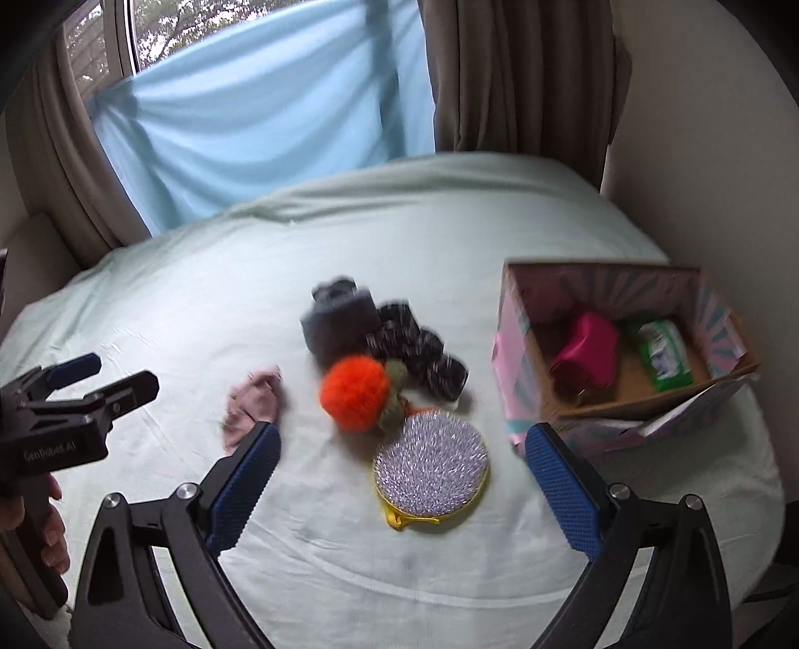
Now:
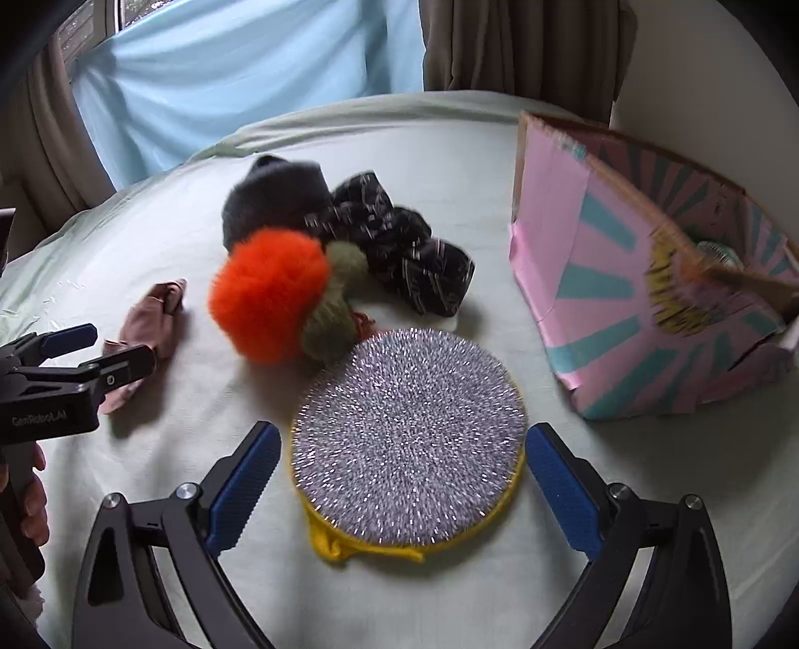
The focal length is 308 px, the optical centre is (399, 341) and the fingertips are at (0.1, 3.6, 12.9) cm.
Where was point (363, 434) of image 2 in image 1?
[411, 468]
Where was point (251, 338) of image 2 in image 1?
[350, 422]
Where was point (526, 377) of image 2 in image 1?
[493, 435]
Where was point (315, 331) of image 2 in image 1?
[385, 418]
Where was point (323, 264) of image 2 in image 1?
[386, 380]
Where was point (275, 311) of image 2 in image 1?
[365, 411]
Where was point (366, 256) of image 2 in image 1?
[406, 367]
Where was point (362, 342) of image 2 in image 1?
[407, 418]
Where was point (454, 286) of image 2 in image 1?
[456, 386]
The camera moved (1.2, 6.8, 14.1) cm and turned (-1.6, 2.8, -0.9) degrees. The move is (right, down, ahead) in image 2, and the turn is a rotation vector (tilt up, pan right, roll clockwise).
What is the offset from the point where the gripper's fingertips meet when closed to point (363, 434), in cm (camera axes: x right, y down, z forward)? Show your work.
Same point in image 1: (411, 468)
Lens distortion: too large to triangulate
Depth by eye ≈ 12.5 cm
Right of the camera = (x - centre x) × depth / focal length = (363 - 399) × 12.5 / 308 = -1.5 cm
Down from the camera = (y - centre y) × depth / focal length = (434 - 341) × 12.5 / 308 = 3.8 cm
Offset = (right, down, depth) - fingertips = (-1.5, 3.8, 12.5) - (0.1, 3.6, 12.9) = (-1.6, 0.2, -0.4) cm
Between the fingers? yes
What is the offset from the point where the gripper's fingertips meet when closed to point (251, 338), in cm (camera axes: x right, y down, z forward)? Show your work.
Same point in image 1: (350, 422)
Lens distortion: too large to triangulate
Depth by eye ≈ 13.3 cm
Right of the camera ≈ -7.0 cm
Down from the camera ≈ -0.1 cm
Offset = (right, down, depth) - fingertips = (-7.0, -0.1, 13.3) - (0.1, 3.6, 12.9) = (-7.1, -3.7, 0.4) cm
Between the fingers? no
